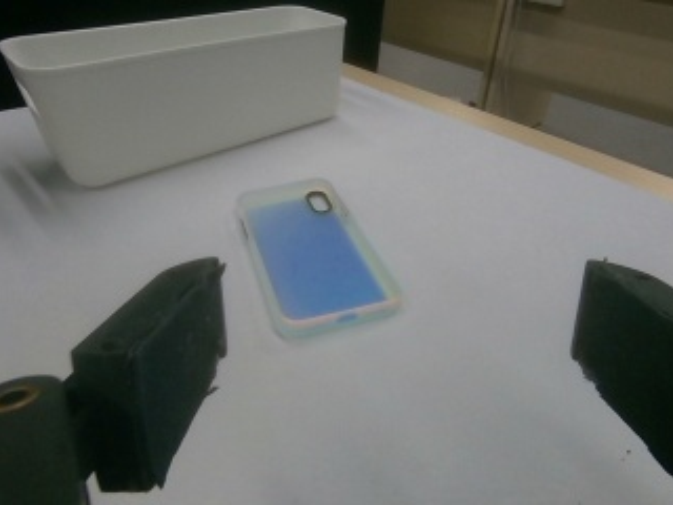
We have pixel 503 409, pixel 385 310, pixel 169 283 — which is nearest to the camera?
pixel 169 283

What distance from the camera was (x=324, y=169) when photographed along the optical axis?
15.73 inches

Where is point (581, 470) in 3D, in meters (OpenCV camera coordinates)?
(0.106, 0.094, 0.191)

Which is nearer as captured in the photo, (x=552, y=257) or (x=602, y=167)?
(x=552, y=257)

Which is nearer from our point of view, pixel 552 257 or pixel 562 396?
pixel 562 396

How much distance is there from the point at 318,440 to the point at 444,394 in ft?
0.216

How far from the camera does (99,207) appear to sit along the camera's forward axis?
345 millimetres

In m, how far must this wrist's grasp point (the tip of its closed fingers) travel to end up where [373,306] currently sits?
0.160

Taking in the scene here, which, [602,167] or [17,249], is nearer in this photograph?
[17,249]

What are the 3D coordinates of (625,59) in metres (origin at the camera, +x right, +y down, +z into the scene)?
(0.929, -0.618, 1.415)

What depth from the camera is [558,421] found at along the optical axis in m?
0.210

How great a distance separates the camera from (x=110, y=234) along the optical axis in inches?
12.52

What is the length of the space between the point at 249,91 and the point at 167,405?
0.372 meters

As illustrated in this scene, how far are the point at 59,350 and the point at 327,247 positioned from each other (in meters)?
0.163

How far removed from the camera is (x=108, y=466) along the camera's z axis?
69mm

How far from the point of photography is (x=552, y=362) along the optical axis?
239 millimetres

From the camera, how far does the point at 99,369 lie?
64 millimetres

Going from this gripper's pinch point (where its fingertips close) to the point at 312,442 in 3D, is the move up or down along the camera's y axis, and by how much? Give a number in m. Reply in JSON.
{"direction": "down", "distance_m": 0.078}

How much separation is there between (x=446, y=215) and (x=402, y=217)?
0.115ft

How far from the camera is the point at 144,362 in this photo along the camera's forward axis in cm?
6.6

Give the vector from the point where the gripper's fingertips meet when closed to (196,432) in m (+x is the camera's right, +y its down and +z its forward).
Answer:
(-0.076, 0.073, 0.093)

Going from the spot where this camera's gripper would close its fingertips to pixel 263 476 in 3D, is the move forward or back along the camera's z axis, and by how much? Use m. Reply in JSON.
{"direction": "forward", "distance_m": 0.078}

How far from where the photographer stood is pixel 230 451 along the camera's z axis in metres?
0.198

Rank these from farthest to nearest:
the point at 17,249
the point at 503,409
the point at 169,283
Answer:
the point at 17,249, the point at 503,409, the point at 169,283

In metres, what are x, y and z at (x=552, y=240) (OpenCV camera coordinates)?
(0.158, -0.008, 0.327)

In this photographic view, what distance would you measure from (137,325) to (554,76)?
184.0cm

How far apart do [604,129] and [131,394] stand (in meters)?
2.507
